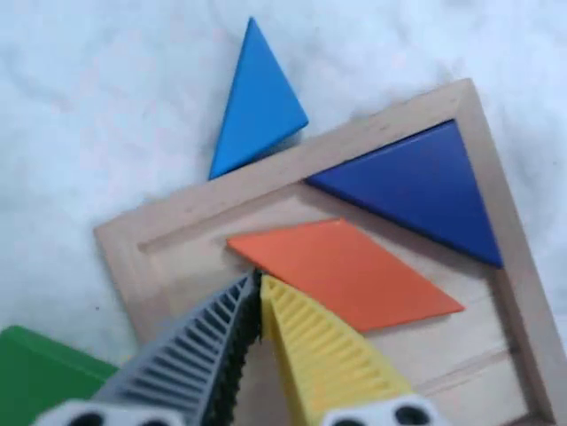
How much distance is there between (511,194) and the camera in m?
0.122

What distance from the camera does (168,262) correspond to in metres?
0.120

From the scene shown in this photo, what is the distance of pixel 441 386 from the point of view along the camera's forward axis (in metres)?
0.129

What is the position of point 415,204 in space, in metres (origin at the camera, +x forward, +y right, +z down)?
(0.120, 0.040, -0.003)

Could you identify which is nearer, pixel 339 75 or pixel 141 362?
pixel 141 362

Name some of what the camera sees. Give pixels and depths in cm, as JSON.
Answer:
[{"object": "dark blue triangle", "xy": [416, 186], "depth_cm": 12.0}, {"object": "light blue triangle", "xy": [257, 102], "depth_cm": 11.5}, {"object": "orange parallelogram", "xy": [345, 270], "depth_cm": 11.9}]

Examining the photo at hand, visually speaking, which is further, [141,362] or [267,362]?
[267,362]

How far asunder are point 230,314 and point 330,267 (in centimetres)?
3.3

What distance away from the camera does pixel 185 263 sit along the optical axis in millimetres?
121

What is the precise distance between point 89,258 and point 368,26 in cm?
11.3

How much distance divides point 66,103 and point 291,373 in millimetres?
101

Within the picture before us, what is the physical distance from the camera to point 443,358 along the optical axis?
0.129 meters

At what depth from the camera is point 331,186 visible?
0.118 metres

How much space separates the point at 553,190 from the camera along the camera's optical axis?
0.435ft

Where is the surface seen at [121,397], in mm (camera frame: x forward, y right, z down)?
(80, -32, 36)

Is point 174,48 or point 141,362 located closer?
point 141,362

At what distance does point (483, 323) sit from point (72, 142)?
0.460 feet

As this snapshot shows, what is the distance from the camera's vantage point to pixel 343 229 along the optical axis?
119 millimetres
